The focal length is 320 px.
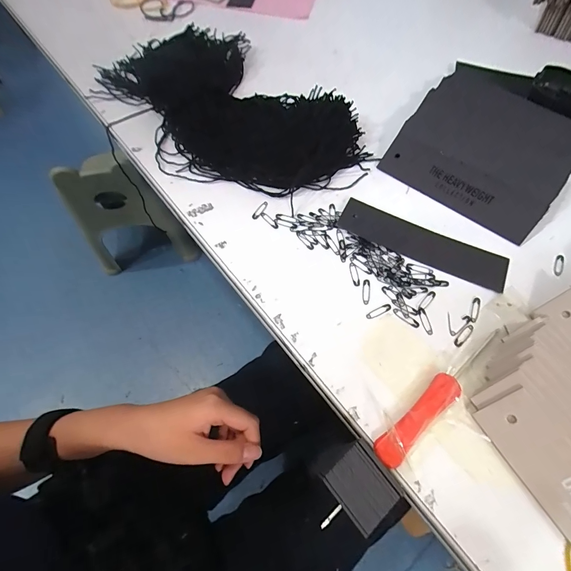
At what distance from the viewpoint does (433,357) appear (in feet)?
0.676

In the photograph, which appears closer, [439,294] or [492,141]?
[439,294]

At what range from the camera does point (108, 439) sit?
28.3 centimetres

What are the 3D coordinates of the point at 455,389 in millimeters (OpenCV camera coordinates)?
(101, 62, 192)

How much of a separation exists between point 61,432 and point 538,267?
421mm

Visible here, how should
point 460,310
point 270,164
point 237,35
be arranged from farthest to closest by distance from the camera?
1. point 237,35
2. point 270,164
3. point 460,310

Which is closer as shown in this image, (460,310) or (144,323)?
(460,310)

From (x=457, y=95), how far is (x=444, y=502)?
0.316m

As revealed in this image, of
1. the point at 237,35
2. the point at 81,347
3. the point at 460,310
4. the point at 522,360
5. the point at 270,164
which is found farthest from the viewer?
the point at 81,347

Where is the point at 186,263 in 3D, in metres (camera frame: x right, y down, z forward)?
(-0.318, -0.072, 1.039)

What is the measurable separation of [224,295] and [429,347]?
32.62 inches

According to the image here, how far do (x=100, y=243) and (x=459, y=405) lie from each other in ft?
3.251

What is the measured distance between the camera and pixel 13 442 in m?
0.305

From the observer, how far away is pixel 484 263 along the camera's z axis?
0.783 feet

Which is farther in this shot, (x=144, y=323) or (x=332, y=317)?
(x=144, y=323)

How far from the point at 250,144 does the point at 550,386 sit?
25.4cm

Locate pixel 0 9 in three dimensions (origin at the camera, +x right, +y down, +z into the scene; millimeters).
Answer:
(-836, -808, 950)

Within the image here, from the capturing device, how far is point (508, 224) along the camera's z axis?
0.807ft

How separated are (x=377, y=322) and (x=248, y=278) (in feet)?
0.306

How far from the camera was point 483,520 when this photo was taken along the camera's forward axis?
16.9cm

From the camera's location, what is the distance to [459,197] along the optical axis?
257 millimetres

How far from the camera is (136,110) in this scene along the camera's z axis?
29.6cm

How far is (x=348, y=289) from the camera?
227 mm
